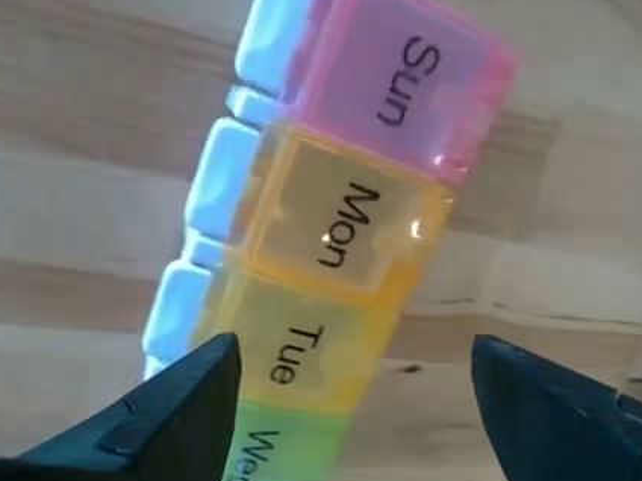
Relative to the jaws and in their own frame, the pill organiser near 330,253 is 0.8 cm to the left, 2.3 cm up and 0.1 cm forward.
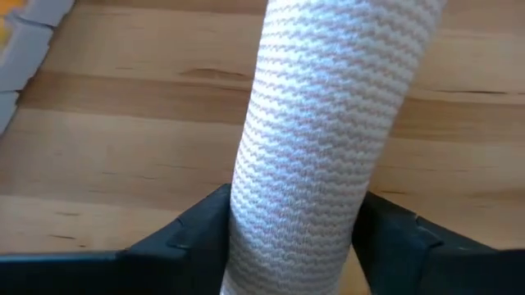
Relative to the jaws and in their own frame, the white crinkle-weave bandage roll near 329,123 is 0.6 cm to the right, 3.6 cm up and 2.5 cm back.
